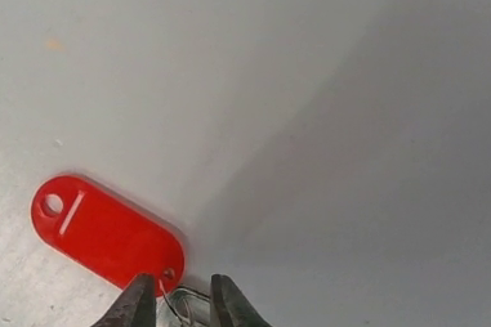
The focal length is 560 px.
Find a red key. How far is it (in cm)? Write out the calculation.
Location: (85, 222)
Edges: (36, 192), (179, 279)
Size in pixels = sqrt((179 - 36)^2 + (279 - 192)^2) = 167 px
True size ≈ 4.9 cm
Depth = focal length * true size / size in pixels = 560 * 4.9 / 167 = 16.4 cm
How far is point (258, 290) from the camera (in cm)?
16.2
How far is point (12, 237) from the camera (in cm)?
16.7
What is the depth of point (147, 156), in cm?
15.9
